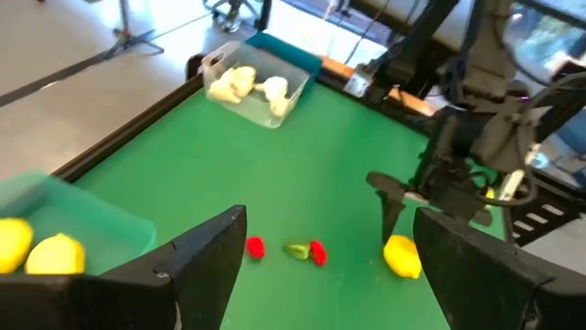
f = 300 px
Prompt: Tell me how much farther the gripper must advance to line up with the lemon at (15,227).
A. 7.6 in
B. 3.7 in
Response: A

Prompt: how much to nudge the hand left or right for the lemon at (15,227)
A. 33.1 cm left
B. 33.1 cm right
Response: A

